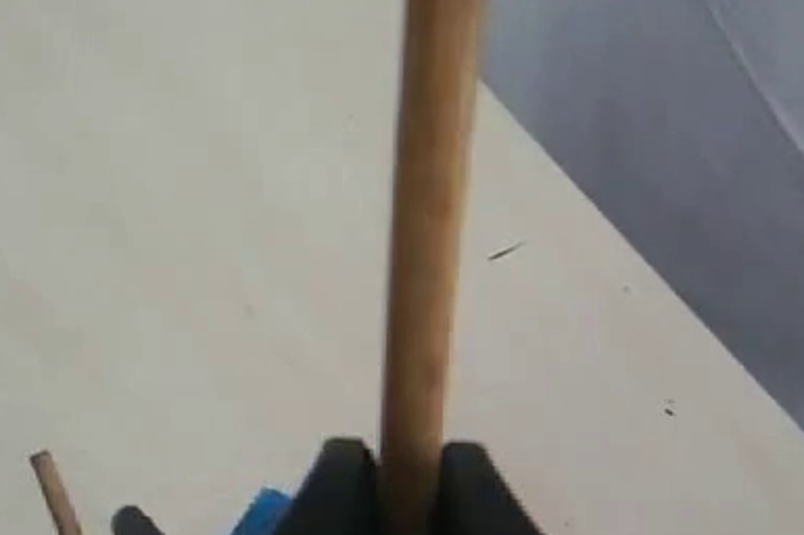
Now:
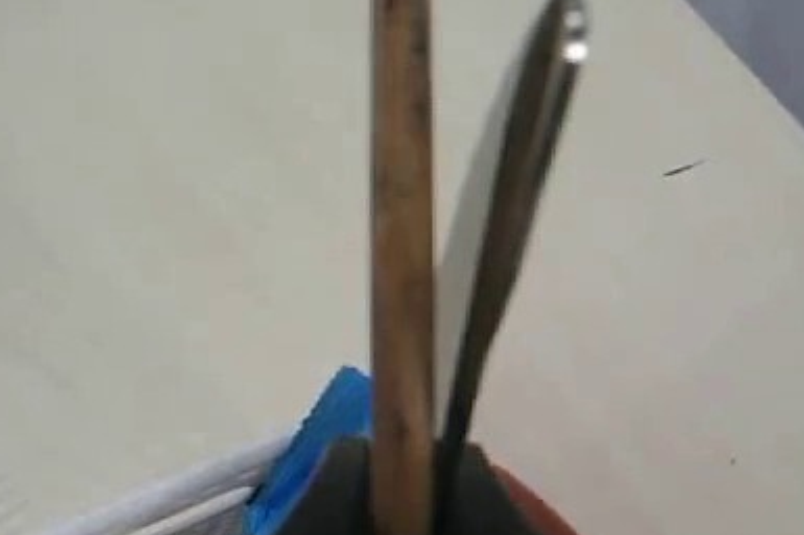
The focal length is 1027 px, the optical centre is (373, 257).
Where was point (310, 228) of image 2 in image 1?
[164, 326]
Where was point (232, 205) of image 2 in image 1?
[84, 306]
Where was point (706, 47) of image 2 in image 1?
[516, 140]
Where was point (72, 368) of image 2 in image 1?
out of view
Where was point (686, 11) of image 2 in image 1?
[496, 107]
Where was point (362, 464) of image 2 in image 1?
on the gripper
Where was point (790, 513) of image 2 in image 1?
out of view
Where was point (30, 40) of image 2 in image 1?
out of view
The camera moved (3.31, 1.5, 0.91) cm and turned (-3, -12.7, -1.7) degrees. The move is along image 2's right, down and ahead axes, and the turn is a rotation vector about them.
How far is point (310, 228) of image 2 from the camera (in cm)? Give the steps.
In image 1: (164, 326)
Lens distortion: small
With the camera's turn undone = (164, 326) rotated by (3, 12.7, 1.7) degrees = (394, 268)
Parallax in x = 394 - 310 = 84 px
Pixels from centre = 394 - 373 = 21 px
Depth = (focal length * move right - pixels from centre * move ahead) / parallax = (1027 * 3.31 - 21 * 0.91) / 84 = (3399.37 - 19.11) / 84 = 3380.26 / 84 = 40.2 cm
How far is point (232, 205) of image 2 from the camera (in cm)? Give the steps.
In image 1: (84, 306)
Lens distortion: small
With the camera's turn undone = (84, 306) rotated by (3, 12.7, 1.7) degrees = (319, 246)
Parallax in x = 319 - 232 = 87 px
Pixels from centre = 319 - 373 = -54 px
Depth = (focal length * move right - pixels from centre * move ahead) / parallax = (1027 * 3.31 - (-54) * 0.91) / 87 = (3399.37 - (-49.14)) / 87 = 3448.51 / 87 = 39.6 cm
